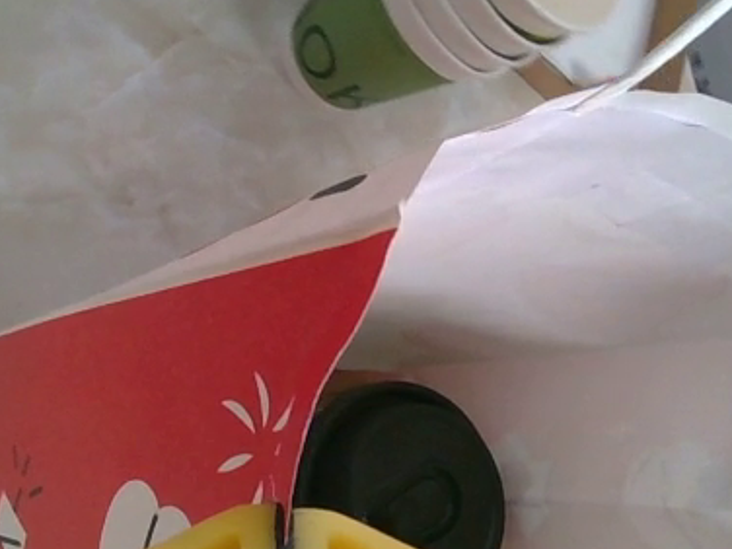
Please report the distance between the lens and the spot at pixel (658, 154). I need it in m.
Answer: 0.166 m
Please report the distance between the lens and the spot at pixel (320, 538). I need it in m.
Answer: 0.083 m
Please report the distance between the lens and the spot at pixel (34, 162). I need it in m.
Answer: 0.321 m
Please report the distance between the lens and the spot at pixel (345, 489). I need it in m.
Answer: 0.245 m
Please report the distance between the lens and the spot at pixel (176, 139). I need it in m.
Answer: 0.367 m
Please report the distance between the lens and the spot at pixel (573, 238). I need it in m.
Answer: 0.201 m
